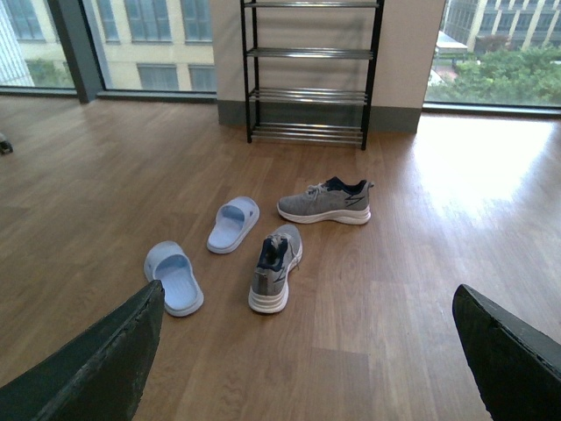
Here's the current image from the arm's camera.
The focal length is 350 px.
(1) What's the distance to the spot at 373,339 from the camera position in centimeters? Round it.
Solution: Close to 69 cm.
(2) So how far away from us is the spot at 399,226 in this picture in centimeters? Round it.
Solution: I'd say 101 cm.
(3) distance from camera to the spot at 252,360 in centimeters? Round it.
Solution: Roughly 65 cm.
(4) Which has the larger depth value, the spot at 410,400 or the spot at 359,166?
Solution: Farther: the spot at 359,166
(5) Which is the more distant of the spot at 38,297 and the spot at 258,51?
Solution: Probably the spot at 258,51.
